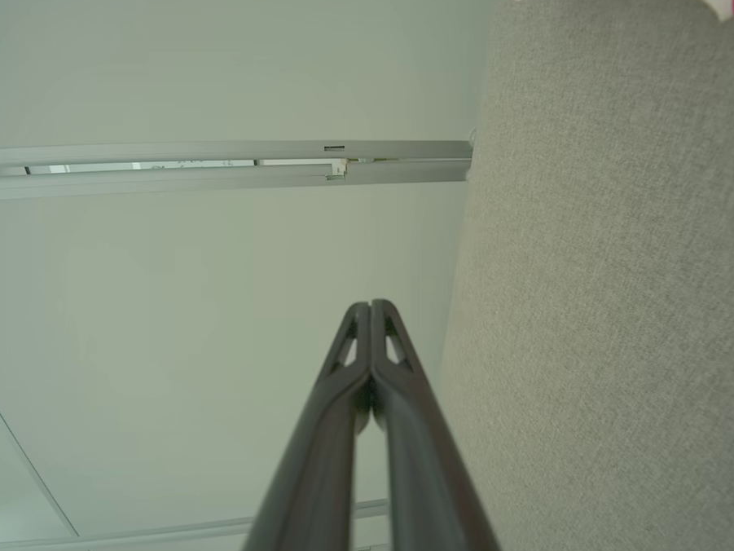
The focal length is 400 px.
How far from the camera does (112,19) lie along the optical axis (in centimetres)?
50.3

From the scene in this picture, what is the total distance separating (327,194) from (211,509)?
2.498ft

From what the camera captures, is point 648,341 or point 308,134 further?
point 308,134

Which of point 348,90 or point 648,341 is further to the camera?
point 348,90

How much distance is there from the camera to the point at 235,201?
0.60m

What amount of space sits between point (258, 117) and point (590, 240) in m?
0.49

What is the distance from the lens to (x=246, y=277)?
2.155 feet

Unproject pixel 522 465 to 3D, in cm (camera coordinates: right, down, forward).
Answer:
(13.1, 16.0, 33.6)

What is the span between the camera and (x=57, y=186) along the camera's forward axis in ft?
1.80

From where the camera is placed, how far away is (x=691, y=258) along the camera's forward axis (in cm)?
17.5

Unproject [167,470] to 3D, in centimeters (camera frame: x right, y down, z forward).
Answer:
(-41.7, 40.9, 81.0)

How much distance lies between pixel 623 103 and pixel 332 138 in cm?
44.7

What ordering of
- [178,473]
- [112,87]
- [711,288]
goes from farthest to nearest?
[178,473], [112,87], [711,288]

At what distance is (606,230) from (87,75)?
0.65m

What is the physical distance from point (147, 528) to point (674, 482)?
106.8 cm

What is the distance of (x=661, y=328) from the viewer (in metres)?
0.19

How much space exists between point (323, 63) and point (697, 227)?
0.52 m

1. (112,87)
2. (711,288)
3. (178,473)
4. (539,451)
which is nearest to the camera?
(711,288)

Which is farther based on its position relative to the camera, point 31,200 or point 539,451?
point 31,200

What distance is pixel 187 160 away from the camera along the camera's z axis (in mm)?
571

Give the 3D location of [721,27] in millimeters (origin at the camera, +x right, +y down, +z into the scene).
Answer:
(142, -99, 156)

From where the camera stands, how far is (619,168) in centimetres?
21.4

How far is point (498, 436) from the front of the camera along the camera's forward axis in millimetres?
385
